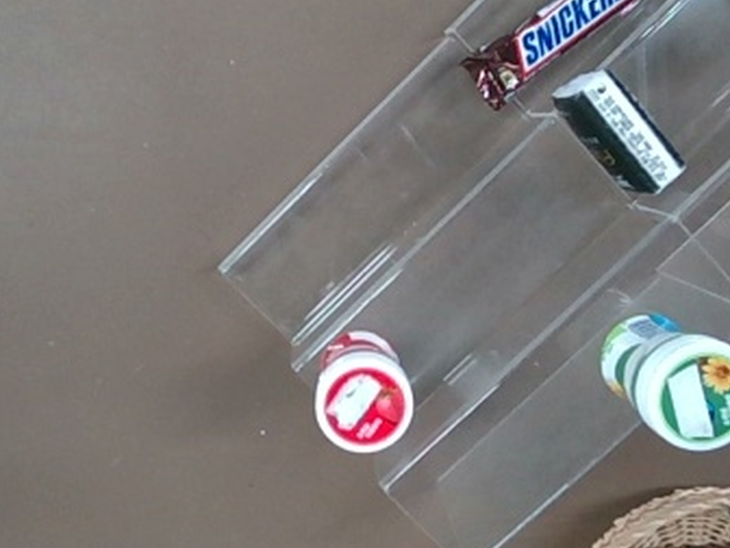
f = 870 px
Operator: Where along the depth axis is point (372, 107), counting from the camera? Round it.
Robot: 0.61 metres
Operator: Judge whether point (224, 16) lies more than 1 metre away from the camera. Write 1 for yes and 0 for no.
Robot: 0
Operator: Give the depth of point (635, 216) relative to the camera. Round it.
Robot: 0.62 metres
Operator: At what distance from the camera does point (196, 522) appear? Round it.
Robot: 0.65 metres
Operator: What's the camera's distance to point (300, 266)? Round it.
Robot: 0.62 metres
